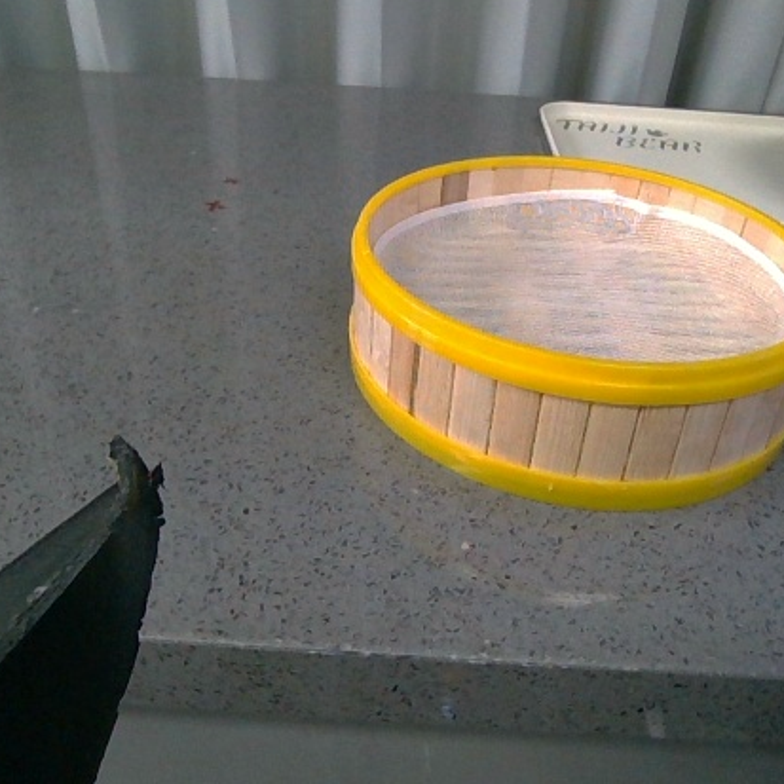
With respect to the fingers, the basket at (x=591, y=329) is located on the right.
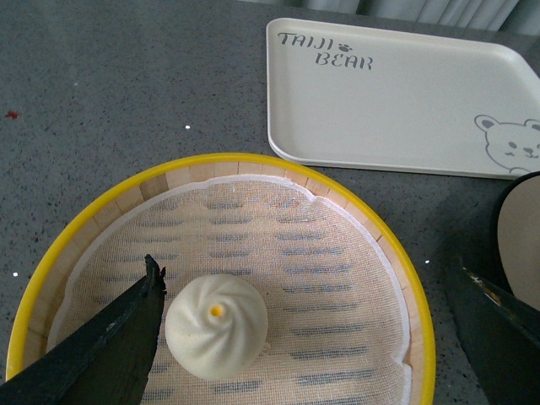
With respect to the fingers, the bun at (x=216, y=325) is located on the left.
